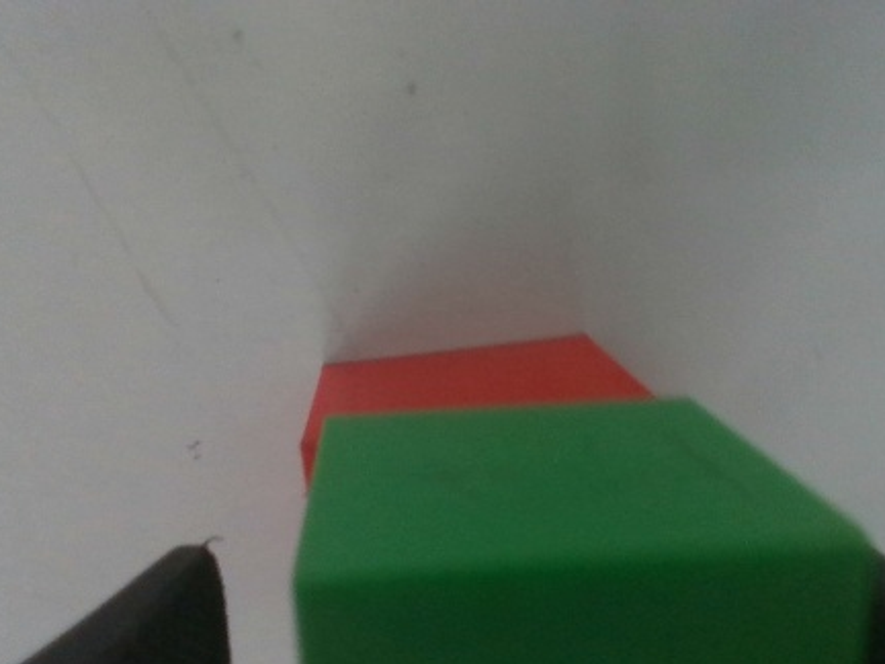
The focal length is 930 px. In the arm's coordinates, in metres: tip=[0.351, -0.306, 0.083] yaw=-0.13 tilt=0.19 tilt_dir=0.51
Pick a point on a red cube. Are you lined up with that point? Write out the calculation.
Red cube: at (468, 390)
Where the gripper would land: (446, 449)
Gap right in the image ~ 0.003 m
Gap up in the image ~ 0.016 m
Image right, in the arm's axes = (cos(yaw), sin(yaw)) = (cos(-0.13), sin(-0.13)) = (0.992, -0.130)
Image up, in the arm's axes = (-sin(yaw), cos(yaw)) = (0.130, 0.992)
Move = gap right * image right + gap up * image up = 0.003 * (0.992, -0.130) + 0.016 * (0.130, 0.992) = (0.005, 0.015) m
New position = tip + move = (0.351, -0.306) + (0.005, 0.015) = (0.356, -0.291) m
Distance to move = sqrt(0.005**2 + 0.015**2) = 0.016 m
Lined up (within 0.02 m)? 0.016 < 0.02, so yes
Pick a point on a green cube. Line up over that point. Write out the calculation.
Green cube: at (580, 564)
Where the gripper would land: (446, 449)
Gap right in the image ~ 0.001 m
Gap up in the image ~ 0.021 m (measured in the arm's xy plane; from this camera angle, the point appears below the landing spot)
Image right, in the arm's axes = (cos(yaw), sin(yaw)) = (cos(-0.13), sin(-0.13)) = (0.992, -0.130)
Image up, in the arm's axes = (-sin(yaw), cos(yaw)) = (0.130, 0.992)
Move = gap right * image right + gap up * image up = 0.001 * (0.992, -0.130) + 0.021 * (0.130, 0.992) = (0.004, 0.021) m
New position = tip + move = (0.351, -0.306) + (0.004, 0.021) = (0.355, -0.285) m
Distance to move = sqrt(0.004**2 + 0.021**2) = 0.021 m
Lined up already (within 0.02 m)? 0.021 >= 0.02, so no
